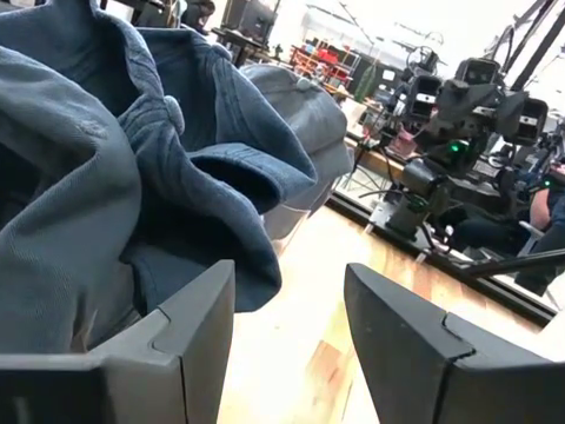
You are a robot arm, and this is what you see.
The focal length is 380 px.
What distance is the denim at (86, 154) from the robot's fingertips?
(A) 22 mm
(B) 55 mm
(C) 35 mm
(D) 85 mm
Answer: (D)
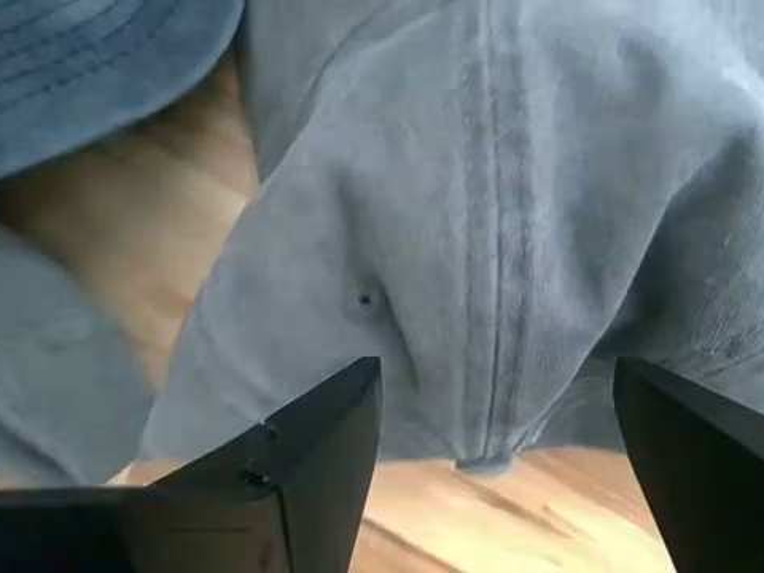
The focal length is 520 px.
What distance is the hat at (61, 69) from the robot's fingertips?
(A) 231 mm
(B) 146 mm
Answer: (B)
